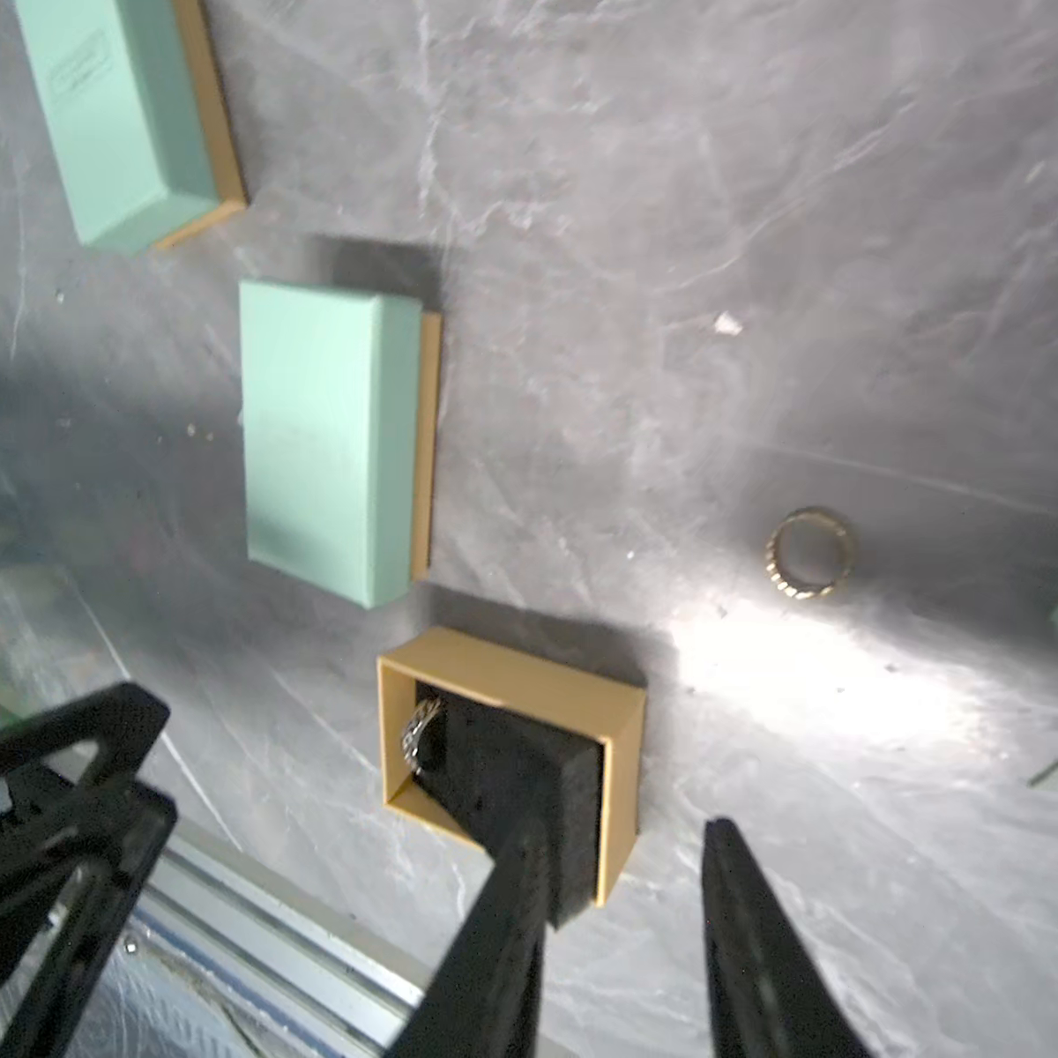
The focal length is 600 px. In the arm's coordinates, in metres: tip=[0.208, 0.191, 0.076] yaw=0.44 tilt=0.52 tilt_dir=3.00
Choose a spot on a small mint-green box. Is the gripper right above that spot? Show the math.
Small mint-green box: pixel (118, 56)
Spot straight below the gripper: (723, 675)
Offset right in the picture: about -0.171 m
Offset up in the picture: about 0.155 m
Picture right, in the arm's axes = (cos(yaw), sin(yaw)) = (cos(0.44), sin(0.44)) = (0.905, 0.426)
Picture up, in the arm's axes = (-sin(yaw), cos(yaw)) = (-0.426, 0.905)
Move = offset right * picture right + offset up * picture up = -0.171 * (0.905, 0.426) + 0.155 * (-0.426, 0.905) = (-0.221, 0.067) m
Target = tip + move = (0.208, 0.191) + (-0.221, 0.067) = (-0.013, 0.258) m
Distance to move = sqrt((-0.221)^2 + 0.067^2) = 0.231 m
Lined up (within 0.02 m)? 0.231 >= 0.02, so no
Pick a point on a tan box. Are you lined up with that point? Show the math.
Tan box: pixel (594, 707)
Spot straight below the gripper: (723, 675)
Offset right in the picture: about -0.031 m
Offset up in the picture: about -0.009 m
Picture right, in the arm's axes = (cos(yaw), sin(yaw)) = (cos(0.44), sin(0.44)) = (0.905, 0.426)
Picture up, in the arm's axes = (-sin(yaw), cos(yaw)) = (-0.426, 0.905)
Move = offset right * picture right + offset up * picture up = -0.031 * (0.905, 0.426) + (-0.009) * (-0.426, 0.905) = (-0.024, -0.021) m
Target = tip + move = (0.208, 0.191) + (-0.024, -0.021) = (0.184, 0.170) m
Distance to move = sqrt((-0.024)^2 + (-0.021)^2) = 0.032 m
Lined up (within 0.02 m)? 0.032 >= 0.02, so no
